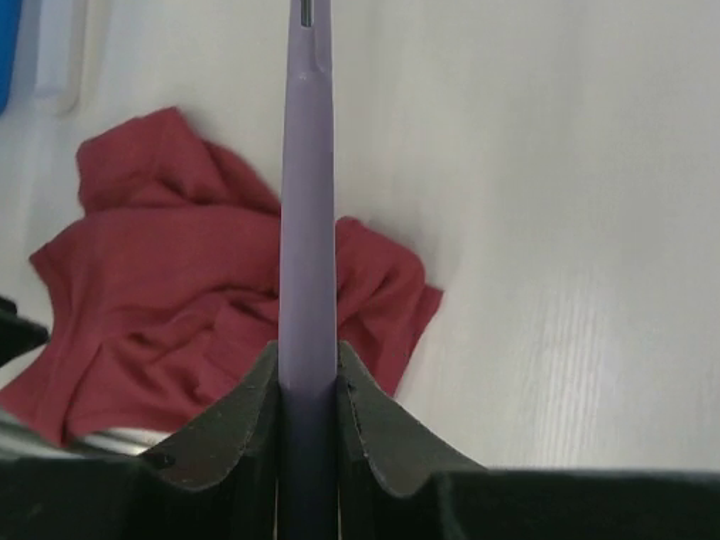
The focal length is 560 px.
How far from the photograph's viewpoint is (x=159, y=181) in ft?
1.39

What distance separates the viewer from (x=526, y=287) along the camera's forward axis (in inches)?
15.68

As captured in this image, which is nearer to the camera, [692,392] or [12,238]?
[692,392]

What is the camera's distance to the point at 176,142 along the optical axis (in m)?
0.42

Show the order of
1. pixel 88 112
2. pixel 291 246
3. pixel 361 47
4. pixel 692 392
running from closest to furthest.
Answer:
pixel 291 246 < pixel 692 392 < pixel 361 47 < pixel 88 112

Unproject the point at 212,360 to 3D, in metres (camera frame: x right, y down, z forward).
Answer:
(-0.100, 0.061, 0.370)

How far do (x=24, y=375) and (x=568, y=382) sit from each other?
43.4 centimetres

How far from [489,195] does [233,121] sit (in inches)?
8.13

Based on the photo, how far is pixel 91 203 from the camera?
45.5 centimetres

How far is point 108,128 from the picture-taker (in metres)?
0.46

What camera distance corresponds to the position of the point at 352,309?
386mm

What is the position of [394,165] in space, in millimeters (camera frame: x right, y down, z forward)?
(25, -77, 416)

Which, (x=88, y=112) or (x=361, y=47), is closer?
(x=361, y=47)

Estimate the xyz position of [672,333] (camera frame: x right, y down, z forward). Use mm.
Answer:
(208, 42, 382)

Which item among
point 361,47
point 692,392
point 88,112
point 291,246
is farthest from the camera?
point 88,112

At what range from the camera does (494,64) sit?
40.4 centimetres

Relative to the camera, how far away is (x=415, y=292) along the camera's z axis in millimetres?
383

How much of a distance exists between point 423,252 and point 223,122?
0.19 meters

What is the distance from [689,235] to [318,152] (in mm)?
344

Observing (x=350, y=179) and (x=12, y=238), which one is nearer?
(x=350, y=179)

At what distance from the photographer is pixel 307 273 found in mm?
114

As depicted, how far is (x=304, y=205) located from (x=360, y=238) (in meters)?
0.25

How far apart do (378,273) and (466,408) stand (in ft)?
0.39
